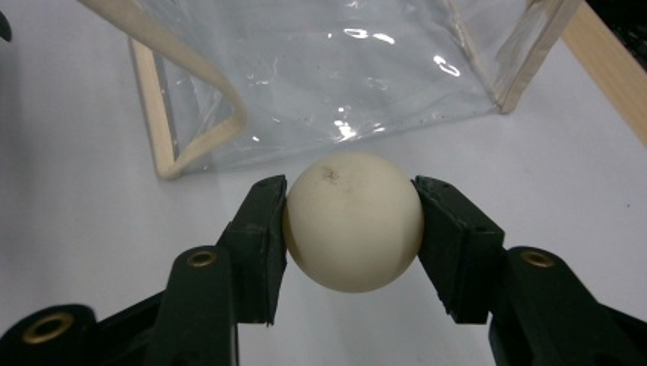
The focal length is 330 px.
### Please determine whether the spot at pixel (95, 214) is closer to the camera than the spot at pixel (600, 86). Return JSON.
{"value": true}

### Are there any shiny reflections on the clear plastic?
Yes, several bright glints of light show on the plastic.

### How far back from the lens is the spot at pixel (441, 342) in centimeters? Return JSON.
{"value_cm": 17.6}

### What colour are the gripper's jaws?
The gripper's jaws are black.

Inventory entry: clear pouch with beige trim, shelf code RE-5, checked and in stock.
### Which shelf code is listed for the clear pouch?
The clear pouch is listed under shelf code RE-5.

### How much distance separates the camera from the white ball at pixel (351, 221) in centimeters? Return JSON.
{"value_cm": 6.6}

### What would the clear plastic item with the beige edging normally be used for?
Holding or carrying things

